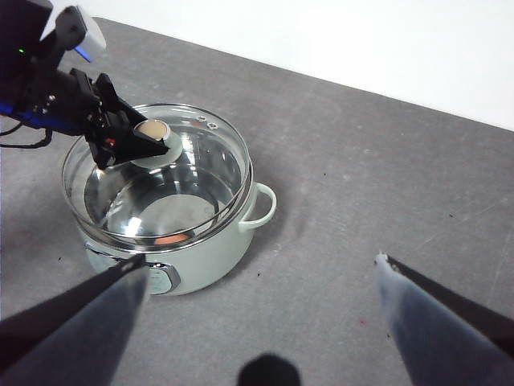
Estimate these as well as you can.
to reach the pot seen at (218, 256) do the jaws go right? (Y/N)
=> N
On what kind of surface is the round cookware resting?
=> The round cookware is resting on a dark grey surface.
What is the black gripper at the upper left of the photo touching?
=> The black gripper is touching the knob of the transparent lid.
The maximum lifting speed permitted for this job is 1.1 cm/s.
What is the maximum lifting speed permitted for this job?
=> The maximum permitted lifting speed is 1.1 cm/s.
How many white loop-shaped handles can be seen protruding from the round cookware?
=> One white loop-shaped handle can be seen.
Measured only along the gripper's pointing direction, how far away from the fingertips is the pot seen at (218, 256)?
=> Approximately 28.5 centimeters.
